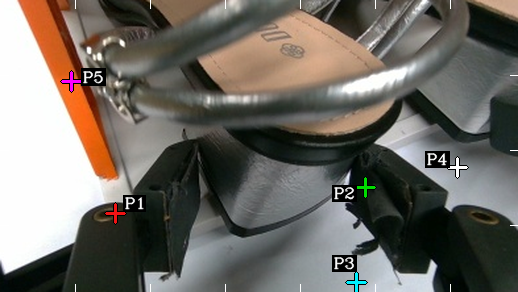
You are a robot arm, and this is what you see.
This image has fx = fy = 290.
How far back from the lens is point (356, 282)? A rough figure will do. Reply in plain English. The camera is 113 mm from point (356, 282).
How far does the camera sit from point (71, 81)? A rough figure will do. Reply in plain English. It's roughly 90 mm from the lens.
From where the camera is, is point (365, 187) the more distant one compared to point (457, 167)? no
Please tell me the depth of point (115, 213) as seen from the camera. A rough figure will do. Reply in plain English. Approximately 61 mm.
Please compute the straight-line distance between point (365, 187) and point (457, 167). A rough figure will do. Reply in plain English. Just about 106 mm.
